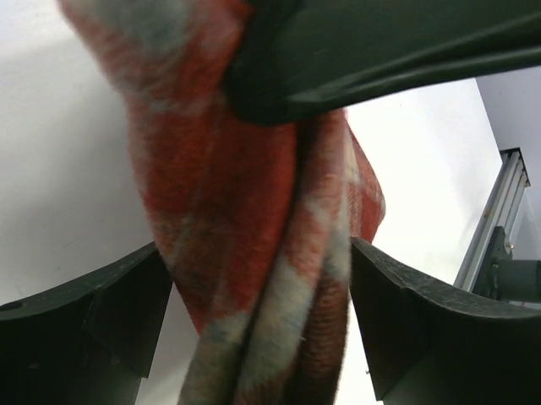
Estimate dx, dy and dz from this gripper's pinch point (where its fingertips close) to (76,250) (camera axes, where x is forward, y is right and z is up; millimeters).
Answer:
(10, -90, -5)

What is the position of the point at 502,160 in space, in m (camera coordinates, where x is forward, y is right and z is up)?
(0.657, 0.461, 0.094)

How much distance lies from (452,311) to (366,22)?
0.180ft

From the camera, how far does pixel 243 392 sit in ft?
0.272

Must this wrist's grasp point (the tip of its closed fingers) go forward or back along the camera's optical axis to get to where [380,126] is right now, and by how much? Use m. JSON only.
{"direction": "forward", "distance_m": 0.201}

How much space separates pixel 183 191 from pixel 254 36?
3.7 centimetres

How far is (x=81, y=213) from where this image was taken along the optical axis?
0.162 meters

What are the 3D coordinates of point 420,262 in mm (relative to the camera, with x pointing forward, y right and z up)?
(377, 169, -64)

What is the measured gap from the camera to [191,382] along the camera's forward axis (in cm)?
8.5

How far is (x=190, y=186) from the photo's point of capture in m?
0.072

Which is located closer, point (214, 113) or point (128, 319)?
point (214, 113)

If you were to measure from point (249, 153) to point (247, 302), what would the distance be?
0.117 ft

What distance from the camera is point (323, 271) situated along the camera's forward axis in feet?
0.259

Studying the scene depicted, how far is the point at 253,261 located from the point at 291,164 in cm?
2.4

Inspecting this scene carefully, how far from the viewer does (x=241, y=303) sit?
7.9 cm

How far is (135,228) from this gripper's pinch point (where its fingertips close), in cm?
7.5

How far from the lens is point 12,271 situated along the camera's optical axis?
0.143 metres

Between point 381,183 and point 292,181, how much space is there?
0.292m

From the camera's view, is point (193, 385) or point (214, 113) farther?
point (193, 385)

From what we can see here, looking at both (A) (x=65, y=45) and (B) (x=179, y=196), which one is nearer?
(B) (x=179, y=196)

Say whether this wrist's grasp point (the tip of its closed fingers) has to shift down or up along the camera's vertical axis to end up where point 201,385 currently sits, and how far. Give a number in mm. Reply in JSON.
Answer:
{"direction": "down", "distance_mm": 29}

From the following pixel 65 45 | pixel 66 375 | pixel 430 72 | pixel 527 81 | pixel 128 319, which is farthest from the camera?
pixel 527 81

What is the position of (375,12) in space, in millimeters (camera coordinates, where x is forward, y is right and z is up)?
(47, 15, 28)

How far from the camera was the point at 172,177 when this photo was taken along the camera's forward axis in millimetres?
70

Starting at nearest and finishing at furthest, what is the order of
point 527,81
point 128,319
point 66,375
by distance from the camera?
point 66,375
point 128,319
point 527,81

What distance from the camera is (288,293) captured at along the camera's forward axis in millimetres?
76

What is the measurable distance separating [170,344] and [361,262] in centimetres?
12.2
